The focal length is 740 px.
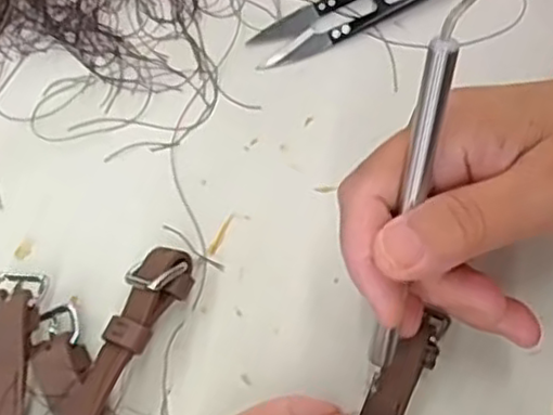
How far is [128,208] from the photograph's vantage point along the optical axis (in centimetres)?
33.3

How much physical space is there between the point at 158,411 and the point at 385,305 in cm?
11.3

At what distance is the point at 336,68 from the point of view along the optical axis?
0.339 m

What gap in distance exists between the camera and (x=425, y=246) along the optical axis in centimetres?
22.6

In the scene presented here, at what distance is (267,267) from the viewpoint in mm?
316

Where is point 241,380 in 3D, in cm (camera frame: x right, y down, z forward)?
(-1.3, 6.9, 30.4)

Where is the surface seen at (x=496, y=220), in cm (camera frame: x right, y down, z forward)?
(6.8, 0.4, 22.6)

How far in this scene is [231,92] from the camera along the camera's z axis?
0.343 meters

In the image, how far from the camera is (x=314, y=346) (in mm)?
305

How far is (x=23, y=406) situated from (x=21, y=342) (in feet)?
0.078

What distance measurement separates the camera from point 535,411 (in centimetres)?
28.5

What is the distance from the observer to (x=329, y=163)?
327 millimetres

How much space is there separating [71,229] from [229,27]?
0.379 feet

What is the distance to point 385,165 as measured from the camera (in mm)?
238

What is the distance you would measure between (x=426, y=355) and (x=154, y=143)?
152 millimetres

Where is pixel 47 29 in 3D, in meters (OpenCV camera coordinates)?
(-0.109, -0.085, 0.360)

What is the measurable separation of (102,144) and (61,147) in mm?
18
